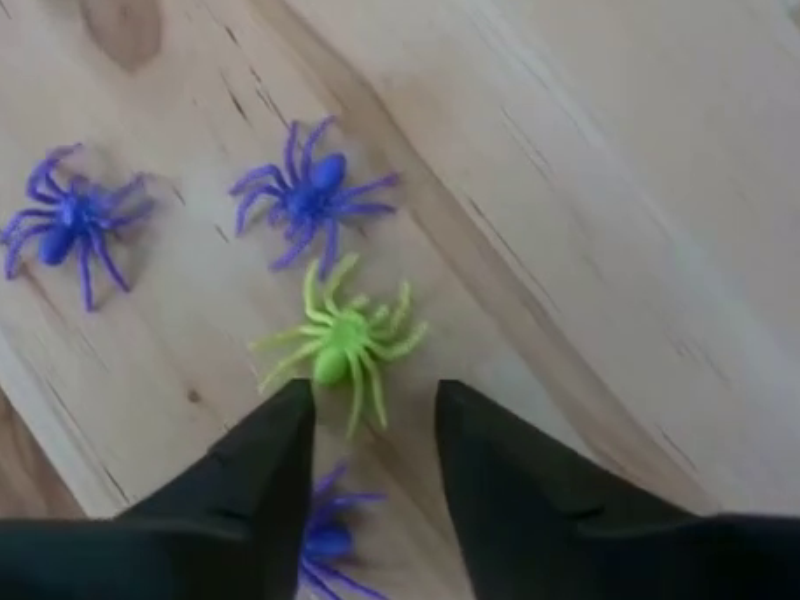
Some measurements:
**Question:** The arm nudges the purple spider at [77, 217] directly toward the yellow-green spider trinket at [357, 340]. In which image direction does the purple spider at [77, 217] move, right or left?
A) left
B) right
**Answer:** B

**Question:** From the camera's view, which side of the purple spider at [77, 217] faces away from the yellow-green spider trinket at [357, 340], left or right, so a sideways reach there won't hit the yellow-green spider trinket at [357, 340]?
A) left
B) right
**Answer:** A

